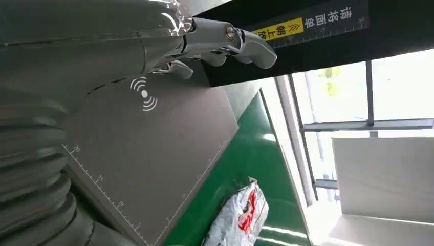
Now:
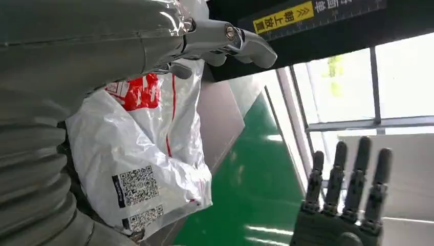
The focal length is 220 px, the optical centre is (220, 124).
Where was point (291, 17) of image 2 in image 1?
[283, 31]
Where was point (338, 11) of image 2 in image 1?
[325, 28]
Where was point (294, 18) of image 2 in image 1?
[285, 32]
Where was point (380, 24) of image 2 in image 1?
[363, 43]
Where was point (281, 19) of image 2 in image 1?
[273, 32]
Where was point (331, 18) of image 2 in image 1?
[319, 34]
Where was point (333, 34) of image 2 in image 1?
[321, 48]
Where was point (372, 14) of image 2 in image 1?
[356, 33]
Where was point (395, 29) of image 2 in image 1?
[376, 48]
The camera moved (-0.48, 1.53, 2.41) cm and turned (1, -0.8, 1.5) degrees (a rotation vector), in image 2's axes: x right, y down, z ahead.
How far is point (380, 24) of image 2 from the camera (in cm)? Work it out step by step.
Same point in image 1: (363, 43)
Lens distortion: small
Without the rotation = (363, 43) rotated by (-1, 0.8, -1.5) degrees = (364, 43)
Parallax in y = 43 - 24 = 19 px
Pixels from centre = 43 - 124 = -81 px
Depth = (focal length × move down - pixels from centre × move ahead) / parallax = (220 × 1.53 - (-81) × 2.41) / 19 = (336.6 - (-195.21)) / 19 = 531.81 / 19 = 28.0 cm
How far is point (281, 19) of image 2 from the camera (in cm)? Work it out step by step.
Same point in image 1: (273, 32)
Lens distortion: small
Without the rotation = (273, 32) rotated by (-1, 0.8, -1.5) degrees = (273, 35)
Parallax in y = 35 - 19 = 16 px
Pixels from centre = 35 - 124 = -89 px
Depth = (focal length × move down - pixels from centre × move ahead) / parallax = (220 × 1.53 - (-89) × 2.41) / 16 = (336.6 - (-214.49)) / 16 = 551.09 / 16 = 34.4 cm
